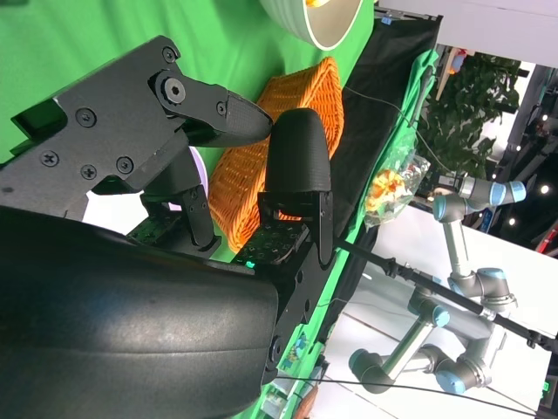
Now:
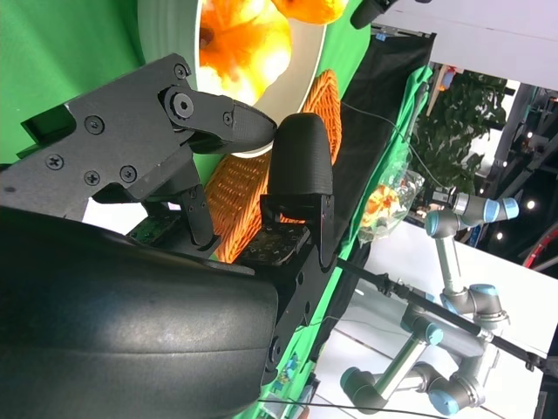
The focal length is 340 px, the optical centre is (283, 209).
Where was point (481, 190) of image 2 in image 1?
[494, 175]
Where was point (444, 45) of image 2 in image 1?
[450, 28]
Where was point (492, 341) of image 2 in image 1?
[497, 322]
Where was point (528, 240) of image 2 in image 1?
[542, 225]
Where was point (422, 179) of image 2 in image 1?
[428, 163]
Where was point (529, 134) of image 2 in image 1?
[544, 117]
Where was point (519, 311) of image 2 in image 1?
[527, 294]
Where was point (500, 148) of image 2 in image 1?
[513, 132]
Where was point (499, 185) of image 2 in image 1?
[512, 170]
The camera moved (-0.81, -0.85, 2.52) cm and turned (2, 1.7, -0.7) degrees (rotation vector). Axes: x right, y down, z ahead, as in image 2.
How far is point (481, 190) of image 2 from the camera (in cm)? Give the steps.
In image 1: (494, 175)
Lens distortion: small
Without the rotation = (494, 175) rotated by (-2, -1.7, 0.7) degrees = (480, 190)
Parallax in x = 480 − 481 = -1 px, too small to triangulate
Depth by eye ≈ 456.8 cm
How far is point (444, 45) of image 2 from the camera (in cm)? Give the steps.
In image 1: (450, 28)
Lens distortion: small
Without the rotation = (450, 28) rotated by (-2, -1.7, 0.7) degrees = (437, 47)
Parallax in x = 437 − 444 = -7 px, too small to triangulate
Depth by eye ≈ 207.0 cm
